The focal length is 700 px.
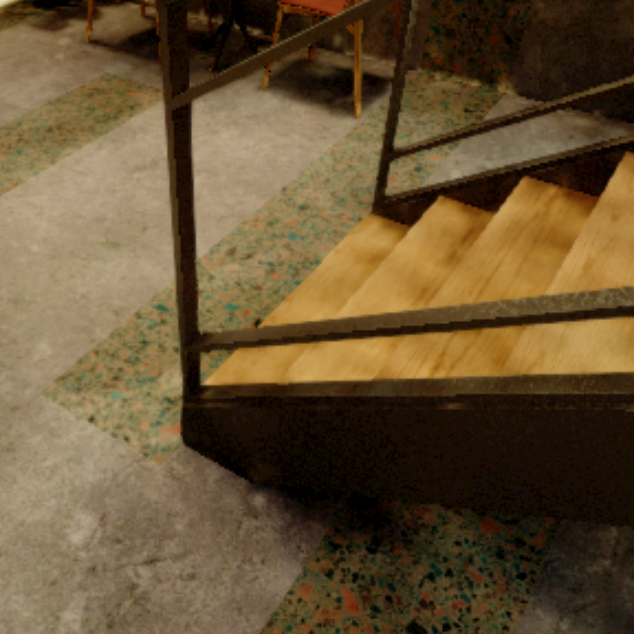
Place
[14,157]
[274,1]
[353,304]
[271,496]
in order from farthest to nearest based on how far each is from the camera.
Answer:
[274,1], [14,157], [353,304], [271,496]

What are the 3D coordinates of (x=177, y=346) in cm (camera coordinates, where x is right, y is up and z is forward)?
(-49, -10, 237)

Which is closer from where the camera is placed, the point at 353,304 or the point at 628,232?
the point at 628,232

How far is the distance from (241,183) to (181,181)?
5.60 feet

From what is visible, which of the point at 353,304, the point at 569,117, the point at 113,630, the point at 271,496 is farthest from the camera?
the point at 569,117

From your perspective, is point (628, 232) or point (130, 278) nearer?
point (628, 232)

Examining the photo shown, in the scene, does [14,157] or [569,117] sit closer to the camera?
[14,157]

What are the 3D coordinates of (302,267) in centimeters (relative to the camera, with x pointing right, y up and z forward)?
(-7, 19, 276)

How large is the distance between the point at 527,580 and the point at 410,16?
1.69 meters

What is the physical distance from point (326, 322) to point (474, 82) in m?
2.96

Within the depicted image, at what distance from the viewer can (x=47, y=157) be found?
3244 millimetres

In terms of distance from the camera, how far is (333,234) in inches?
116

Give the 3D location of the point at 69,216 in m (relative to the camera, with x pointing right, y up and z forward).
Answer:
(-1.07, 0.43, 2.89)

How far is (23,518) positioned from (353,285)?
1.29m

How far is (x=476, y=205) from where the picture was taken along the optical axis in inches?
100

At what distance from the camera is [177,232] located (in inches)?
62.0

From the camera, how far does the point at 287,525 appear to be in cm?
190

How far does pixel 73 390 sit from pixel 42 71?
2.58 m

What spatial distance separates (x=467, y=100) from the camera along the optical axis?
13.0 feet

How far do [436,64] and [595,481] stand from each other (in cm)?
326

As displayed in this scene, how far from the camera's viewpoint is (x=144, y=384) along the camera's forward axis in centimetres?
223

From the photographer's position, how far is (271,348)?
2172mm

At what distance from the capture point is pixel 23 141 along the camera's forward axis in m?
3.34
